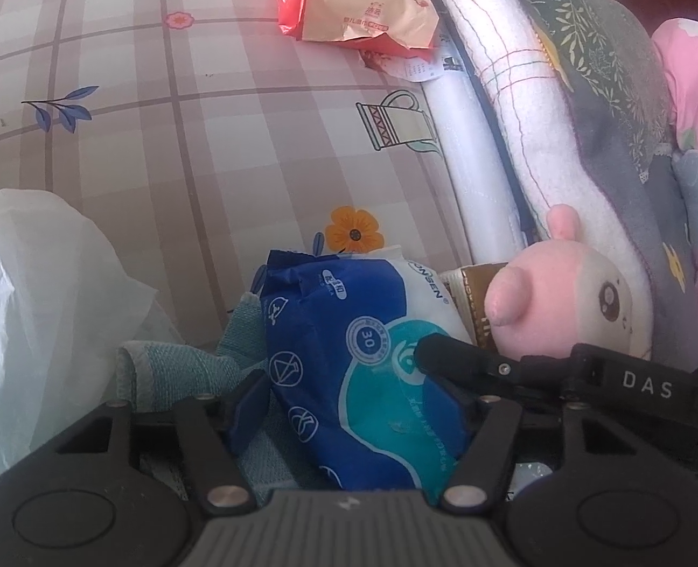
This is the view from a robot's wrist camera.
So is the checked bed at (181, 133) further from the camera than 0.49m, would you say? Answer yes or no. It may not be in the frame, in which case answer 'absent'. No
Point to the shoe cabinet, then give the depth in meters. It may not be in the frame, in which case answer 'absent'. absent
